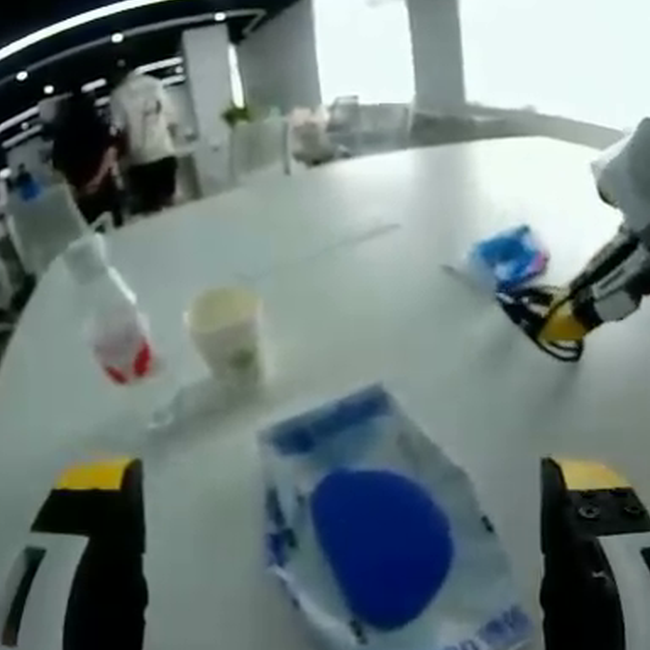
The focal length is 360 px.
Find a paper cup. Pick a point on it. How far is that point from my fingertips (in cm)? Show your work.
Where the fingertips would meet: pixel (332, 449), depth ≈ 12.4 cm
Paper cup: pixel (220, 315), depth ≈ 30.6 cm
Ahead = object depth - fingertip depth = 30.6 - 12.4 = 18.2 cm
Right of the fingertips ≈ -10.2 cm
Down from the fingertips ≈ -4.6 cm
Distance = √(ahead² + right² + down²) = √(18.2² + (-10.2)² + (-4.6)²) = 21.4 cm
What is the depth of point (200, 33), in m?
3.764
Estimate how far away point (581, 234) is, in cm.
52.5
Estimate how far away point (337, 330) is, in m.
0.376
